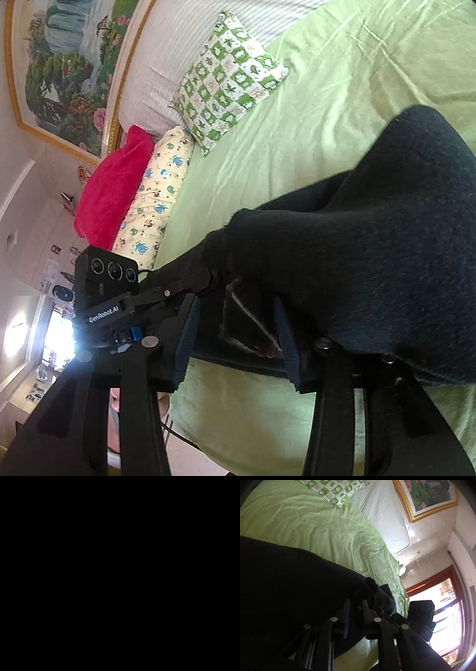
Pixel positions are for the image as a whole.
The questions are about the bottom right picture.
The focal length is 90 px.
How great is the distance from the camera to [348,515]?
15.17 inches

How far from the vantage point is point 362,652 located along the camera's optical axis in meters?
0.143

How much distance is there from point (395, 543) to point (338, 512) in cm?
71.1

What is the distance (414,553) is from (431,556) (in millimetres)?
676

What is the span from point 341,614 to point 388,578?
0.472 metres

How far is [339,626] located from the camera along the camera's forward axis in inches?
2.67

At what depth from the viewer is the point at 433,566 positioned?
1.539 meters

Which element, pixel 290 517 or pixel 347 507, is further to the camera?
pixel 347 507

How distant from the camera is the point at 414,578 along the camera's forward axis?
6.031ft

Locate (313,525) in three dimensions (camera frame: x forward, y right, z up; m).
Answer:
(0.177, -0.106, 0.132)

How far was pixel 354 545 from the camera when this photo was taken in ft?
1.151

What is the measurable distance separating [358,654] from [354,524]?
51.5cm

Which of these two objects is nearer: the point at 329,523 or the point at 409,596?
the point at 329,523

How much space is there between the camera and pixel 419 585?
1747mm

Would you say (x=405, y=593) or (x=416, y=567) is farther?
(x=416, y=567)

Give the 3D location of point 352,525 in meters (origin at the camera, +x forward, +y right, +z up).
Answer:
(0.400, -0.020, 0.270)

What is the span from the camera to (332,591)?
0.120 metres
